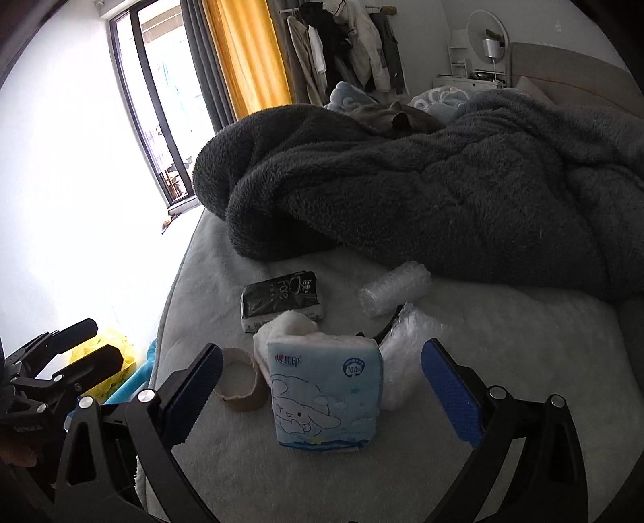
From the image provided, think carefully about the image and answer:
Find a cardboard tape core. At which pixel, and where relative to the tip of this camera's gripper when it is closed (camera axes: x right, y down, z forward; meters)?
(241, 381), offset (-0.064, 0.050, 0.044)

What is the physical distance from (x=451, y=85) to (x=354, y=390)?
2.41m

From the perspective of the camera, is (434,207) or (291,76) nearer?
(434,207)

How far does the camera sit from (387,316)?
0.20 m

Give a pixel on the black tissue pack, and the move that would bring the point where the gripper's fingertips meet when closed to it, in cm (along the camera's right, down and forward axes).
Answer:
(281,300), offset (-3.6, -1.1, 8.5)

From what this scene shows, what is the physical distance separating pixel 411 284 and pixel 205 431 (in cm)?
19.9

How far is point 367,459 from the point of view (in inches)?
4.51

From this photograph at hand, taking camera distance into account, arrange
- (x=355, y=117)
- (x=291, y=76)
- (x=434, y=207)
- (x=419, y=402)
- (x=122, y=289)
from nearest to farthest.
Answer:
(x=419, y=402) → (x=434, y=207) → (x=355, y=117) → (x=122, y=289) → (x=291, y=76)

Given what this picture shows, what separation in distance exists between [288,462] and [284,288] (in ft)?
0.49

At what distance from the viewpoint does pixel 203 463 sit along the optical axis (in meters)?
0.12

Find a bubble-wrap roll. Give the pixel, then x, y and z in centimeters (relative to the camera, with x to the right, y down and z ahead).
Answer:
[397, 288], at (6.0, 1.3, 18.9)

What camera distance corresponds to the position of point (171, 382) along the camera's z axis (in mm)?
73

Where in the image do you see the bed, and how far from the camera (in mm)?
(502, 362), 140 mm

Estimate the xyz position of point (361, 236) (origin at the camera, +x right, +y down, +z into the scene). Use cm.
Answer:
(3.6, -3.1, 21.8)

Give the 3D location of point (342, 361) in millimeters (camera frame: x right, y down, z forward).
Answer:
(10, 41, 109)

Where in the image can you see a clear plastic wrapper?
[402,354]

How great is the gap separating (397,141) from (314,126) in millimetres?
109

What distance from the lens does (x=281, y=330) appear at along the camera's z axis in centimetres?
14.6

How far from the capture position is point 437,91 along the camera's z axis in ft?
2.01

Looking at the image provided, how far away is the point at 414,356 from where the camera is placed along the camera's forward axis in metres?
0.13

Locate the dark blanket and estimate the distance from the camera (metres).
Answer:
(423,193), 0.215 metres

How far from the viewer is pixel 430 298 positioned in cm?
21.0

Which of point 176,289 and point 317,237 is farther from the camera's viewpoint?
point 176,289
